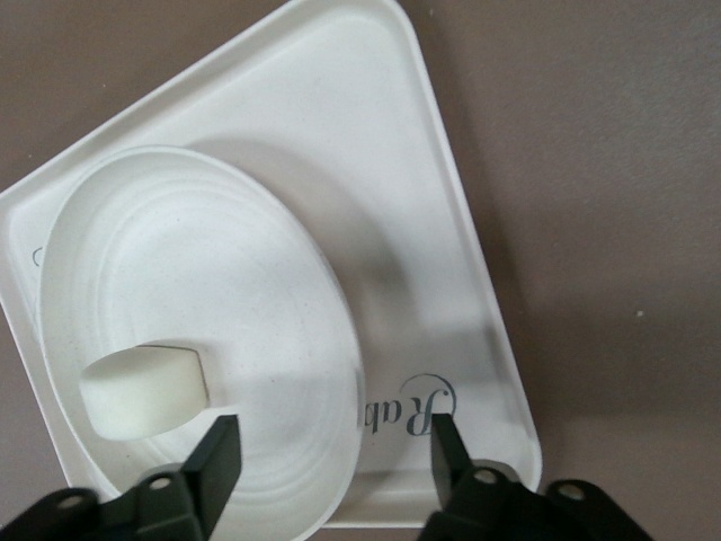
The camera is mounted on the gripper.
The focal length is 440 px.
To set a sponge in the same half of the image as the part of the plate at (171, 250), should the robot put it in the right or left half? Answer: left
Which vertical rule-of-thirds line is the plate at (171, 250) nearer to: left or right? Answer: left
